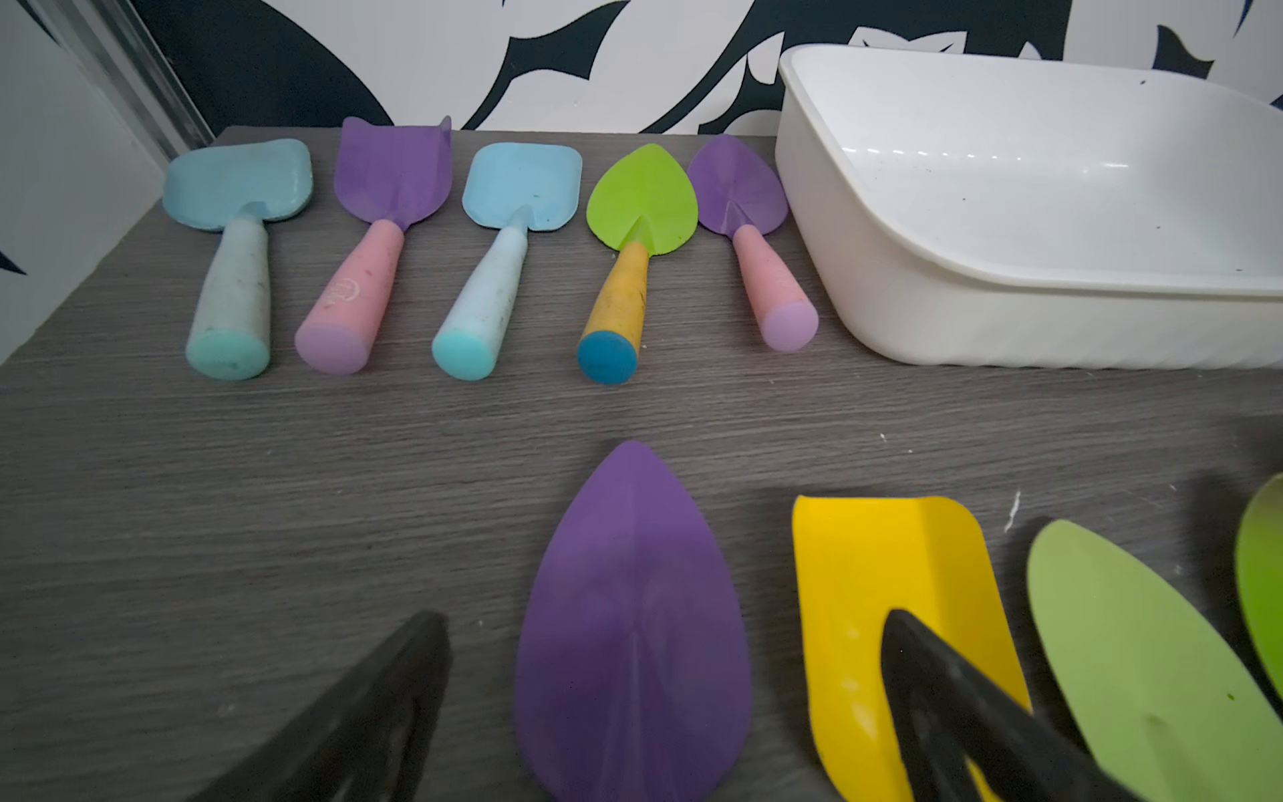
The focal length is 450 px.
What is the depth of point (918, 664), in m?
0.081
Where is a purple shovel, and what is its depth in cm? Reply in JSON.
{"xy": [635, 694], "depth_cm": 13.2}
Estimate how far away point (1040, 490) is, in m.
0.197
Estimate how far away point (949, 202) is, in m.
0.335
